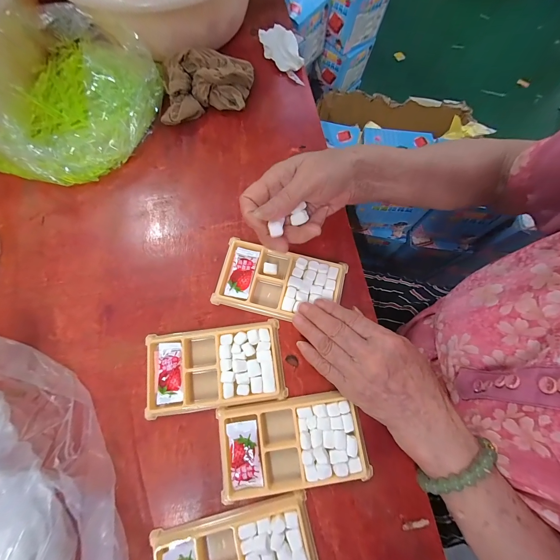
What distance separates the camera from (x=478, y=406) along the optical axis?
0.264m

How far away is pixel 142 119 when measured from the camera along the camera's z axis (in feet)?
1.122

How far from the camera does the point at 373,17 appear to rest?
0.746 meters

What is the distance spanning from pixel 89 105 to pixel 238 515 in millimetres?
480

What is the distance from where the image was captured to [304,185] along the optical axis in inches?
9.25

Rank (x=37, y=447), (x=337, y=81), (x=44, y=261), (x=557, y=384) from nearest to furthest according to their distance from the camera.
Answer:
(x=557, y=384) → (x=37, y=447) → (x=44, y=261) → (x=337, y=81)

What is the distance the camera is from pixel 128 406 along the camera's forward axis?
0.267 meters

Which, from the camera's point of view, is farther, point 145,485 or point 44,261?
point 44,261

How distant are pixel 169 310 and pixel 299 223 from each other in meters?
0.168

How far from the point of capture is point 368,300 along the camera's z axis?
0.301 meters

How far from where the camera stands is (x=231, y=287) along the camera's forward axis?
0.966ft

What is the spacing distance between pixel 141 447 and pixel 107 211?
0.865ft

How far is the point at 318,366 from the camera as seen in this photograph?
0.847 feet

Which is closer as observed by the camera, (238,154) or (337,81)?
(238,154)

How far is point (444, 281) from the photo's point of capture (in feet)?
2.893

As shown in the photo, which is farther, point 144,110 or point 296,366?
point 144,110

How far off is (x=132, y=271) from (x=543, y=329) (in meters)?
0.405

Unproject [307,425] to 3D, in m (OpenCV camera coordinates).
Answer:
(0.026, 0.138, 0.258)

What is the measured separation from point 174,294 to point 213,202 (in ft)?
0.405

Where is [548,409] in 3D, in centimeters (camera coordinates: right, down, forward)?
(20.8, 10.0, 21.0)

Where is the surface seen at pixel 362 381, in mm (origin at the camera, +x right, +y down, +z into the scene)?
(71, 87, 233)

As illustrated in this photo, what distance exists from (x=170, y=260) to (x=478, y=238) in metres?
0.652

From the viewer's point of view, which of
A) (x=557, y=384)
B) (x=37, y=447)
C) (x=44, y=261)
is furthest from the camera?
(x=44, y=261)
